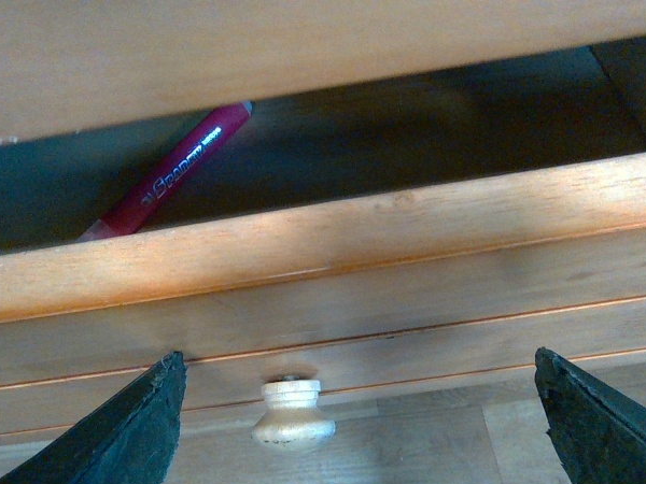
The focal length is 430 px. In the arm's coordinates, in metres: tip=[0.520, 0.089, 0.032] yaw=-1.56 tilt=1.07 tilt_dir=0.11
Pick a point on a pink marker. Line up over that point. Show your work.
Pink marker: at (171, 173)
Spot straight below the gripper: (351, 359)
Error right in the image ≈ -0.092 m
Error up in the image ≈ 0.114 m
Image right, in the arm's axes = (cos(yaw), sin(yaw)) = (cos(-1.56), sin(-1.56)) = (0.011, -1.000)
Image up, in the arm's axes = (-sin(yaw), cos(yaw)) = (1.000, 0.011)
Move = error right × image right + error up × image up = -0.092 × (0.011, -1.000) + 0.114 × (1.000, 0.011) = (0.113, 0.093) m
Target = tip + move = (0.520, 0.089) + (0.113, 0.093) = (0.633, 0.182) m
Length of the move = √(0.113² + 0.093²) = 0.146 m
Lined up to begin with (within 0.02 m)? 0.146 ≥ 0.02, so no
